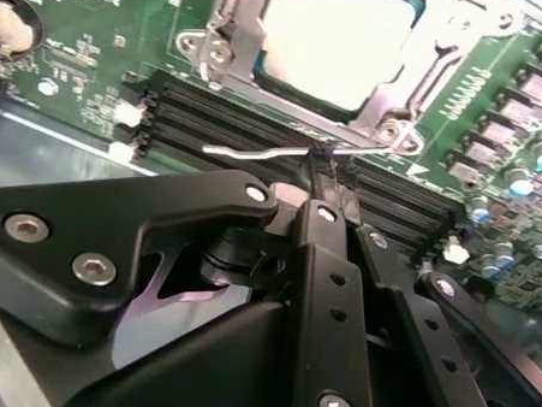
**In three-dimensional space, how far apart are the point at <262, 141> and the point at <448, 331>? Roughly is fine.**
~13 centimetres

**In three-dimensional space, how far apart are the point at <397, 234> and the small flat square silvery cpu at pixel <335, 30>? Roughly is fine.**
~10 centimetres

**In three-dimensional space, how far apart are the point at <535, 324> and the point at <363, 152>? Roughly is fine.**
~14 centimetres

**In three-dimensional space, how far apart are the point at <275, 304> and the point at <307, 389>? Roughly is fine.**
~3 centimetres

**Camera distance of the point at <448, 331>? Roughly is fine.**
~9 centimetres

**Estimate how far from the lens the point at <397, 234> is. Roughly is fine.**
~22 centimetres

